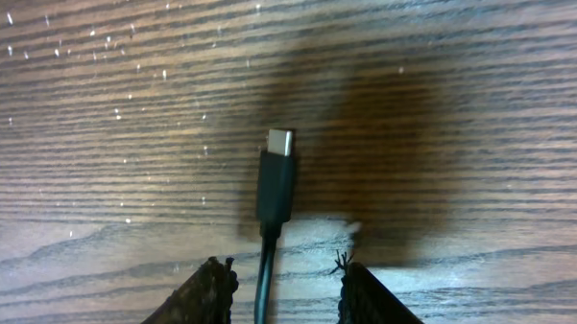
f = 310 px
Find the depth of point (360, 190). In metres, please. 0.10 metres
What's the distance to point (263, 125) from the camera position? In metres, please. 0.10 metres
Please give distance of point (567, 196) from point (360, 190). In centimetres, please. 5 centimetres
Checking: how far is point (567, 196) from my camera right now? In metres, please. 0.08 metres
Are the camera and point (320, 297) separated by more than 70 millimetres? yep
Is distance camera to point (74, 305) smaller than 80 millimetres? nope
